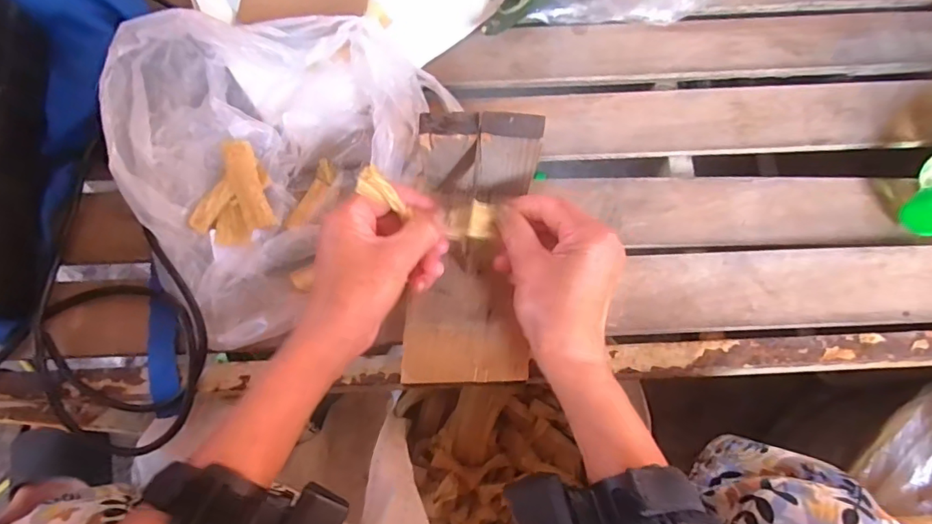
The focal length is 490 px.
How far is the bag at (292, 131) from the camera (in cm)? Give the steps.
Edges: (99, 108), (460, 108)
True span ≈ 26.5 cm
Span in pixels = 460 − 99 = 361 px
Depth = focal length × true span ÷ span in pixels = 490 × 26.5 ÷ 361 = 36.0 cm
